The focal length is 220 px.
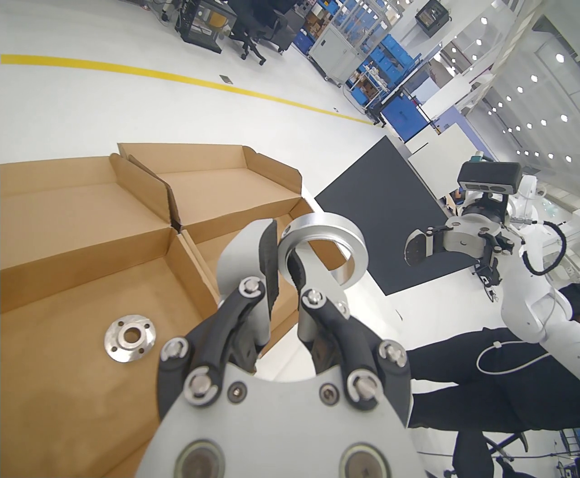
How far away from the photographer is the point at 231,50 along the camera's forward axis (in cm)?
272.1

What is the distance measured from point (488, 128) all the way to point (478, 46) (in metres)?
2.085

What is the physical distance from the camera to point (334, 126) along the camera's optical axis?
386.2 centimetres

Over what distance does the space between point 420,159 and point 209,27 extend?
279.1 centimetres

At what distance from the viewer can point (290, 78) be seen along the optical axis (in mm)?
3621

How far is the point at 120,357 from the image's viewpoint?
0.792 feet

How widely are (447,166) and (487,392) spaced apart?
0.953 meters

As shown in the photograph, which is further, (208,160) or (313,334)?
(208,160)

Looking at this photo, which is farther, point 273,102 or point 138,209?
point 273,102

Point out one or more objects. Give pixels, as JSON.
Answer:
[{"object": "metal ring", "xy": [317, 223]}]

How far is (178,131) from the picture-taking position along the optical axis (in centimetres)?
151.7

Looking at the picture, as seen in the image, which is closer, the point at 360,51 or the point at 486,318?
the point at 486,318

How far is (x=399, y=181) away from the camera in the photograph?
40.82 inches

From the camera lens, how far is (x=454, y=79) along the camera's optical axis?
5.260m

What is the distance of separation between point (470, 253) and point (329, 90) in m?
5.761

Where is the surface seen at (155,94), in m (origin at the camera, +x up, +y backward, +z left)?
(1.088, -1.532, 0.939)

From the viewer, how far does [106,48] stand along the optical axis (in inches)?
56.51

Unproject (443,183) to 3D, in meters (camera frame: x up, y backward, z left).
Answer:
(0.276, -0.983, -0.751)
